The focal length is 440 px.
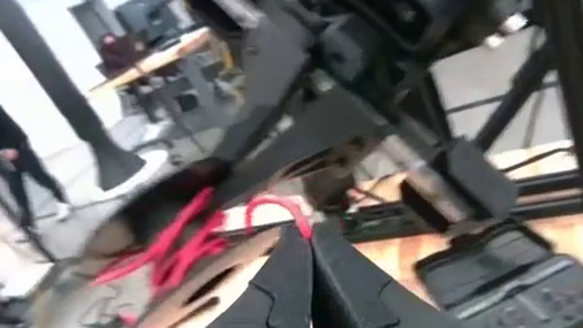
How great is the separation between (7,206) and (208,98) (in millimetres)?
1501

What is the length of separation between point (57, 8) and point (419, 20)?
4.31 m

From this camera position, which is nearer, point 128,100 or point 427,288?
point 427,288

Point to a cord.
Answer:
[190, 245]

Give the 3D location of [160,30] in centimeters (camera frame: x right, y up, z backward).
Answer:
(-118.1, 120.7, -389.1)

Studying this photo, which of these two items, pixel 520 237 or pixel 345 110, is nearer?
pixel 345 110

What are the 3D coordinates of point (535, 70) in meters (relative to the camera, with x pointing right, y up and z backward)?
(0.279, 0.107, -0.512)

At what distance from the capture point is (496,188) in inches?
6.81

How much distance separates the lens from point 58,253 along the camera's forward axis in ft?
10.29

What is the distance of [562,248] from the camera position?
552 mm

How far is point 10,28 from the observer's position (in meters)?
1.78

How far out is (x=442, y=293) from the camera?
0.56 metres

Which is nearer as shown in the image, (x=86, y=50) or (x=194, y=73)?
(x=194, y=73)

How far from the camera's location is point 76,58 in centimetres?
376.6

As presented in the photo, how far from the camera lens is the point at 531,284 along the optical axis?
501 mm

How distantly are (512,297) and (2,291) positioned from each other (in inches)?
131.41

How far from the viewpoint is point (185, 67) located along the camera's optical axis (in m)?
2.94

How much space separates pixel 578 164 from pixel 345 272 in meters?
0.58
